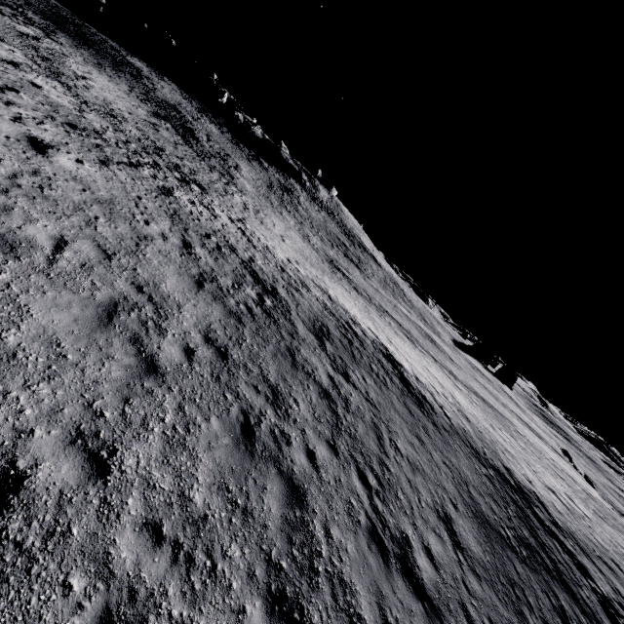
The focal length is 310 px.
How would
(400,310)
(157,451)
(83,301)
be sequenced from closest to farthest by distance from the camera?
(157,451)
(83,301)
(400,310)

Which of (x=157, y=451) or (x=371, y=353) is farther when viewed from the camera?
(x=371, y=353)

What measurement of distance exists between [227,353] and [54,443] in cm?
455

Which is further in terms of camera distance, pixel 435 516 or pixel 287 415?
pixel 435 516

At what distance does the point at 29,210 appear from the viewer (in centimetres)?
778

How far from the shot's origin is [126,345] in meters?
6.71

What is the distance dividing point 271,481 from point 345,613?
2.60 meters

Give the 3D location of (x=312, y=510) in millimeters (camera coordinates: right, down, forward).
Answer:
(11, 4360, 6855)

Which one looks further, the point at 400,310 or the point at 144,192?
the point at 400,310

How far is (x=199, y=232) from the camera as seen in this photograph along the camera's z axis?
14641 mm

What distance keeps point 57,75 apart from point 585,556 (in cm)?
4247

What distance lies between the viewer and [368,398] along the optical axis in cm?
1281

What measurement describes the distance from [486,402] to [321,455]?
3176 cm

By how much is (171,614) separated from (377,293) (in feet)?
150

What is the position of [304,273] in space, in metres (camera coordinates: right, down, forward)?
(-0.56, -2.94, 23.78)

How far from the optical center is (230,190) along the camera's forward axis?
3194 centimetres

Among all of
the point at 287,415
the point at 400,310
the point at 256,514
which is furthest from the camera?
the point at 400,310

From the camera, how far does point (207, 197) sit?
73.5 ft

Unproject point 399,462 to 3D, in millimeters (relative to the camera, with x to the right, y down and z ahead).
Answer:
(2961, 5111, 10586)

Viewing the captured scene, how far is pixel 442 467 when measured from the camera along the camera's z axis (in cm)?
1235

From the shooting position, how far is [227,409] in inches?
288

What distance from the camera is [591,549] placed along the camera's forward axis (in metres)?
15.7

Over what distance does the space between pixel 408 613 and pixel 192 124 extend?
5638 cm
